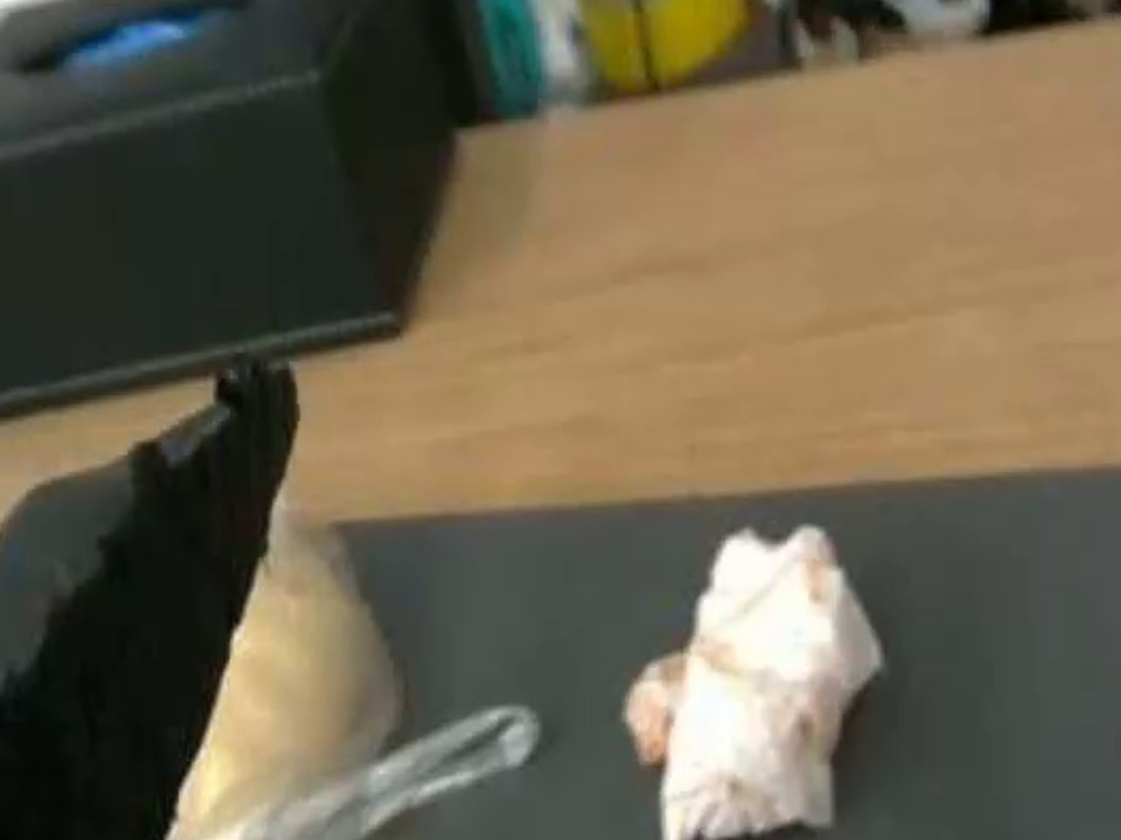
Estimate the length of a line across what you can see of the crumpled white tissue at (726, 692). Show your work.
Actual span ≈ 6.5 cm
Edge pixels: (627, 717), (883, 655)
Span in the image = √((883 − 627)² + (717 − 655)²) = 263 px
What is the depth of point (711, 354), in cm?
36.1
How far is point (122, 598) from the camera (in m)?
0.086
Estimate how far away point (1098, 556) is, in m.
0.271
